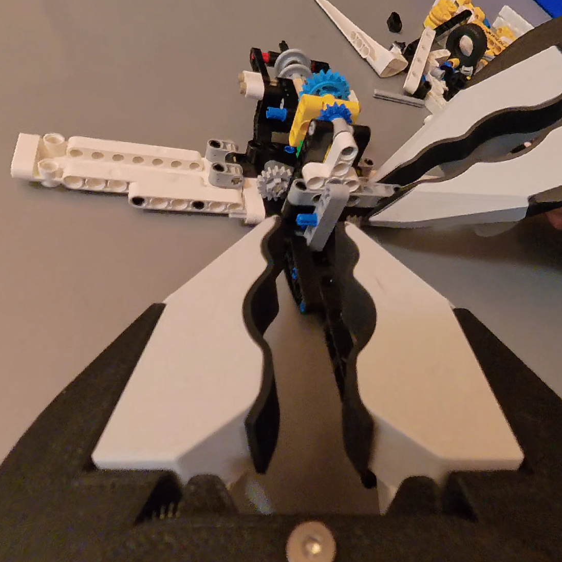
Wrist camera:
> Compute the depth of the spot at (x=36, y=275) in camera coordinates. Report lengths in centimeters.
About 16.1 cm.
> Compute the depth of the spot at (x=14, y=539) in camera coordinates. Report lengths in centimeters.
About 5.9 cm.
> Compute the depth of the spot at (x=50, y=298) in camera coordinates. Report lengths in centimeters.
About 15.9 cm.
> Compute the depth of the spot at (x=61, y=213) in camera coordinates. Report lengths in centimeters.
About 17.4 cm.
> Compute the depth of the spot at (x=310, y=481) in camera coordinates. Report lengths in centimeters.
About 15.4 cm.
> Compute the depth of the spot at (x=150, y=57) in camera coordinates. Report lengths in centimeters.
About 22.6 cm.
